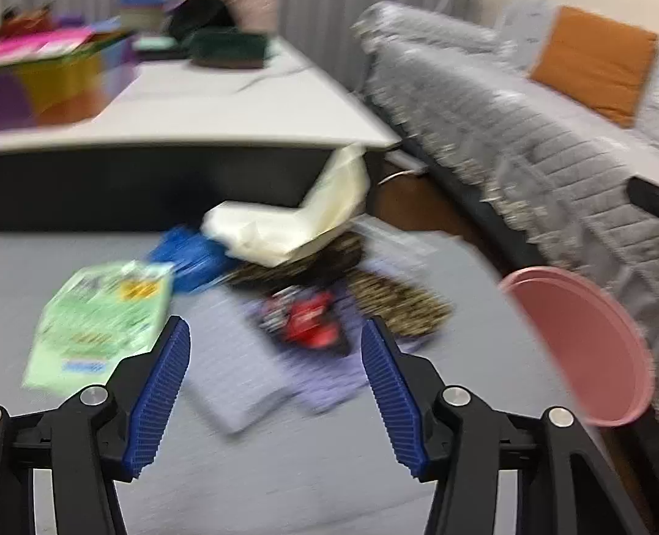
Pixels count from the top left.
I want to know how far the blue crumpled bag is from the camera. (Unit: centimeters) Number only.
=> 28.5
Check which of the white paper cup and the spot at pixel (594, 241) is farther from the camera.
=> White paper cup not found
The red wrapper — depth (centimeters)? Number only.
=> 24.4
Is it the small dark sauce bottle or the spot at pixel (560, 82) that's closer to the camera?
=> Small dark sauce bottle not found
